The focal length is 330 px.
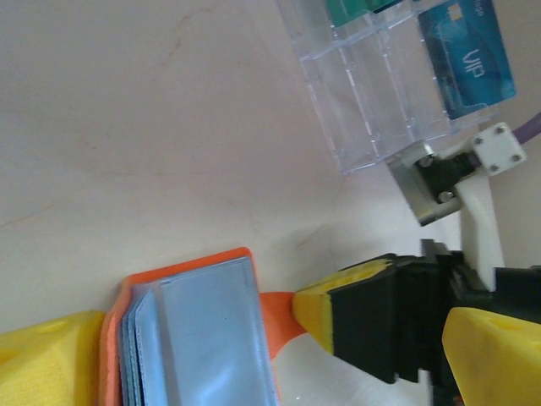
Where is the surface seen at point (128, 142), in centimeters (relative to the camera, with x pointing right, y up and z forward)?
(-7.1, 3.0, 16.5)

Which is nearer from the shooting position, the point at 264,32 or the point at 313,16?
the point at 264,32

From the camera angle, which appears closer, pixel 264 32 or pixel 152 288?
pixel 152 288

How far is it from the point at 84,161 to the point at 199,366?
0.11m

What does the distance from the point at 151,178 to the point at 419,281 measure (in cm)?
14.7

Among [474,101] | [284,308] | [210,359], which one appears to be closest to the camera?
[210,359]

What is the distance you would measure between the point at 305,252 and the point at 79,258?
0.473 feet

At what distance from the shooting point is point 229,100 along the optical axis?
212mm

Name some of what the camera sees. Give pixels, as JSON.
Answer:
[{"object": "clear plastic tray", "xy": [372, 101]}]

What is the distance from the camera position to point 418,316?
0.17 meters

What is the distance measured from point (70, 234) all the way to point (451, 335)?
0.485 feet

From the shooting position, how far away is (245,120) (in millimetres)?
219

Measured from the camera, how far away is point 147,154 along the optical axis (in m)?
0.17

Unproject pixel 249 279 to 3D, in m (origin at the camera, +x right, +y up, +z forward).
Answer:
(-0.012, -0.045, 0.194)

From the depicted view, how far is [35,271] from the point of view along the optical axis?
0.435 ft

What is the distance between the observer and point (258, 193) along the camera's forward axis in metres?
0.22

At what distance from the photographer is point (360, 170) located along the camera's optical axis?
0.986 ft

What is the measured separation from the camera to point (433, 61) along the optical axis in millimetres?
270
